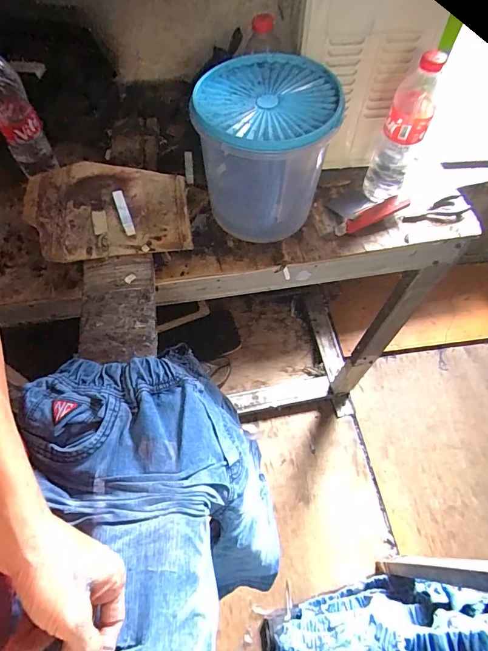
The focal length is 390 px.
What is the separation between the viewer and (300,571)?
1156 mm

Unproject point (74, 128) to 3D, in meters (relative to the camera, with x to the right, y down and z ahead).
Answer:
(-0.302, -0.352, 0.694)

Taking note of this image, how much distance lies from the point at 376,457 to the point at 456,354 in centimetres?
52.5

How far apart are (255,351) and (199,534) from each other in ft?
3.382

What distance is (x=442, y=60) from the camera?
1.713 feet

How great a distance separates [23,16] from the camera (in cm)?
68.9

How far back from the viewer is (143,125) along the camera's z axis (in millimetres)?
685

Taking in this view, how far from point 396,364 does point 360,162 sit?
0.929m

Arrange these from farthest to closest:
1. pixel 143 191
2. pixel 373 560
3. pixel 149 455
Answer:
pixel 373 560 → pixel 143 191 → pixel 149 455

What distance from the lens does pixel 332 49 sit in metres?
0.546

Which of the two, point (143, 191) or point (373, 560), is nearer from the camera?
point (143, 191)

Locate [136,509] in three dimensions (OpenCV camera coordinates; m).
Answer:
(-0.108, 0.185, 0.391)

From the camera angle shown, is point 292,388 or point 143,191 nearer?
point 143,191

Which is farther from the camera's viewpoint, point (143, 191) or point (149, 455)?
point (143, 191)

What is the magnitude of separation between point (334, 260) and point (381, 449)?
0.929 meters

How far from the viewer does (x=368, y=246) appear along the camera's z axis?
0.635 meters

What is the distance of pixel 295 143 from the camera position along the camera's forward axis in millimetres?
460

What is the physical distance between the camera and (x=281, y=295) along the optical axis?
148.0 cm

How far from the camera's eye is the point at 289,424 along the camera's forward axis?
1.318 m

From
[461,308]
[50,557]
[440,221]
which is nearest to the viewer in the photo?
[50,557]

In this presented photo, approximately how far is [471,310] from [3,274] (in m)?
1.630

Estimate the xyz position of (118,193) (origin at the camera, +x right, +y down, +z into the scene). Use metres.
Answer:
(-0.186, -0.196, 0.576)

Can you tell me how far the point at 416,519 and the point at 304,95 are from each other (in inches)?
49.22
